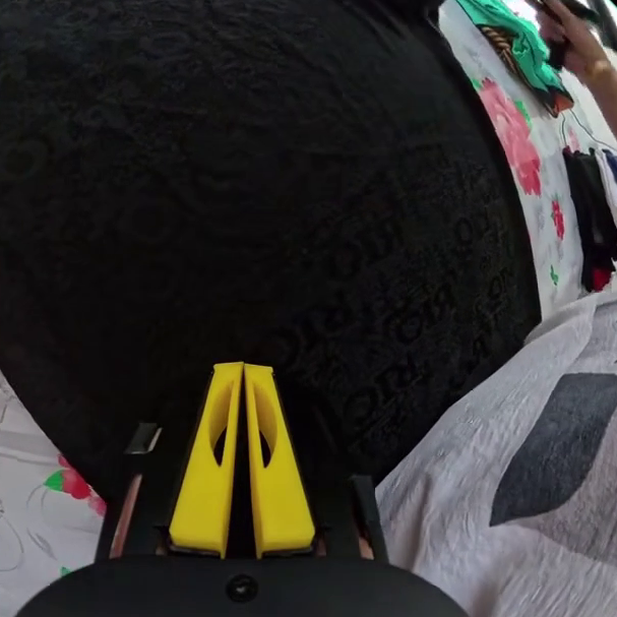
What distance separates pixel (367, 369) from the black sweater at (204, 165)? Tell me briefly.
Answer:
Around 18.8 centimeters.
Could you check if the black sweater at (204, 165) is closer to the camera than 8 centimeters?
Answer:
No.
what depth is pixel (321, 584) at
Tell me briefly.
Answer:
Depth: 3.8 centimeters.
Which lies at the greater depth: pixel (152, 262) or pixel (328, 208)? Tell me briefly.
Answer:
Pixel (328, 208) is farther.
From where this photo was taken, how far away is pixel (381, 450)? Tell me briefly.
Answer:
24.5 centimeters from the camera.
Can you see whether pixel (194, 212) or pixel (150, 573) is farther from the camera? Tell me briefly.
Answer:
Pixel (194, 212), I'd say.
Depth estimate for pixel (367, 369), please. Tell me briefly.
Answer:
Roughly 22.9 centimeters.
